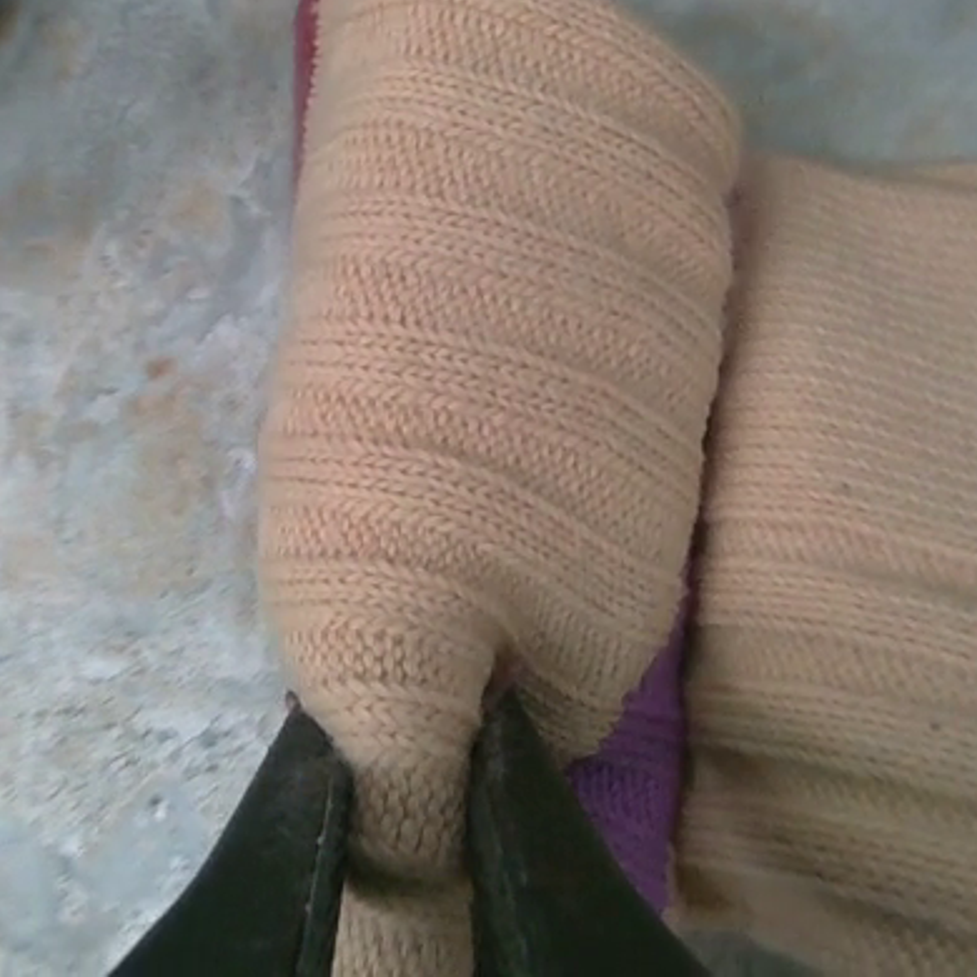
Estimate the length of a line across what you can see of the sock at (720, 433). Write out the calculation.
Physical span ~ 8.2 cm
Edge pixels: (720, 98), (720, 925)
Apparent span = 925 - 98 = 827 px
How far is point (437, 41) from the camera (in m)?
0.091
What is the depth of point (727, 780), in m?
0.094
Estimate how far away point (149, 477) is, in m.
0.154
